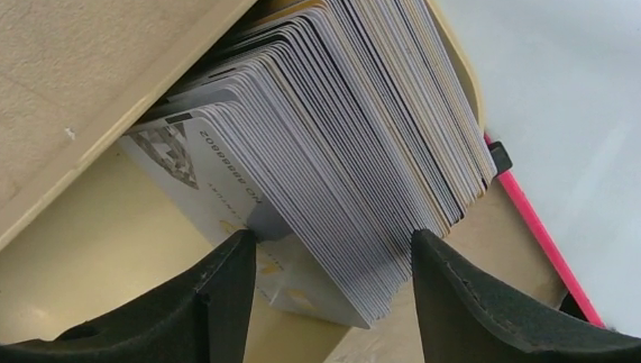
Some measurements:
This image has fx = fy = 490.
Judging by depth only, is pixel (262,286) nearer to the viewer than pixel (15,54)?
No
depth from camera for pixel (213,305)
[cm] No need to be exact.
The depth is 10 centimetres.
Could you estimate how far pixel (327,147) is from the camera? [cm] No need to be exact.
Looks like 13 centimetres.
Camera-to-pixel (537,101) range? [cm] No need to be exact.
The depth is 19 centimetres.
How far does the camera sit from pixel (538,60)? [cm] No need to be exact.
About 18 centimetres from the camera.
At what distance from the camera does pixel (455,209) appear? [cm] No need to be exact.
About 16 centimetres.
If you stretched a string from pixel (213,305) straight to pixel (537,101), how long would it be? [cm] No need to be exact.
Close to 15 centimetres.
